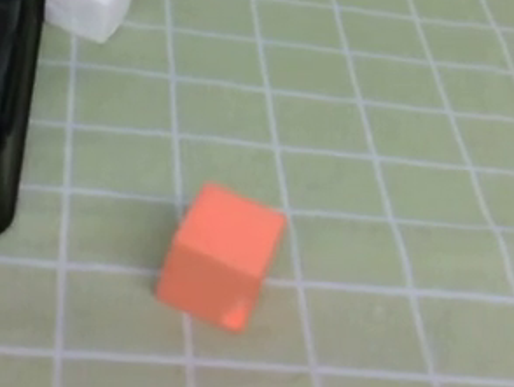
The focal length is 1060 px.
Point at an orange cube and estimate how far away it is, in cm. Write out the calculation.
Position in the image: (224, 242)
Edges: (195, 316), (244, 198)
Size in the image = sqrt((244 - 195)**2 + (316 - 198)**2) = 128 px
Real size ~ 5.3 cm
Depth = focal length * real size / size in the image = 1060 * 5.3 / 128 = 43.9 cm
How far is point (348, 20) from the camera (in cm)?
65.5
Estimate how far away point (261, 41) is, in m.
0.61
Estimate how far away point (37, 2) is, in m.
0.56
